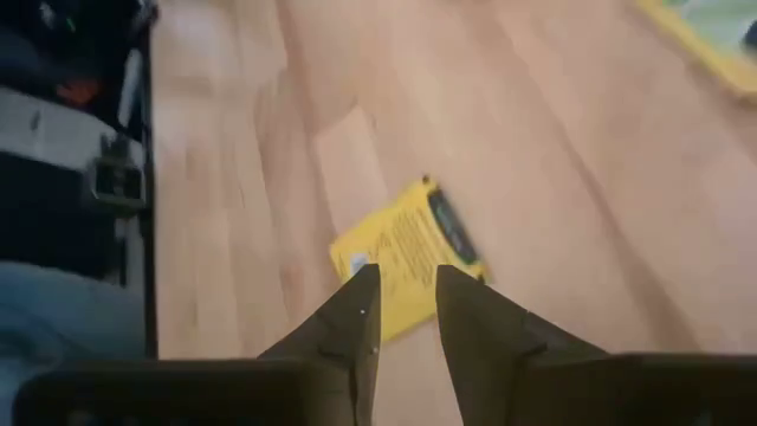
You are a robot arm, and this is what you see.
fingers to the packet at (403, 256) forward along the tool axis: 84 millimeters
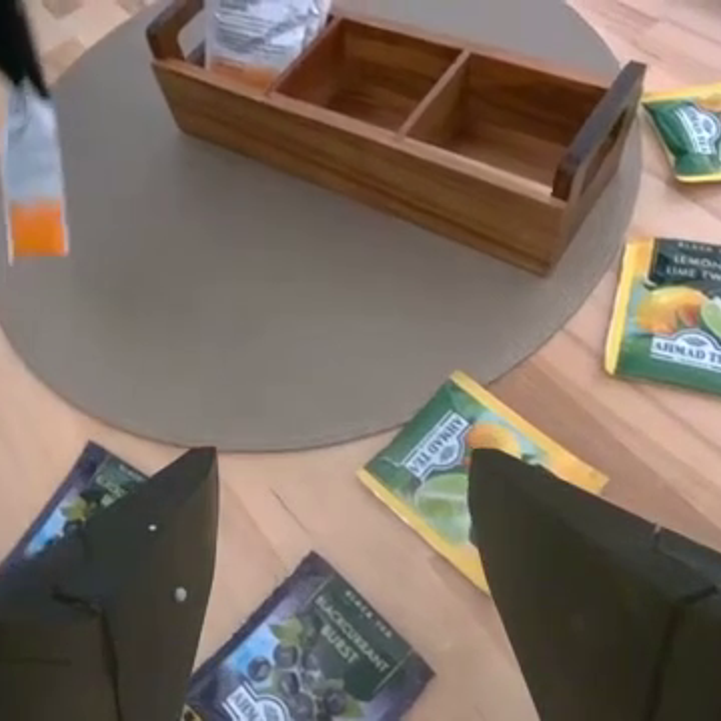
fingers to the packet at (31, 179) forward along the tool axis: 209 millimeters
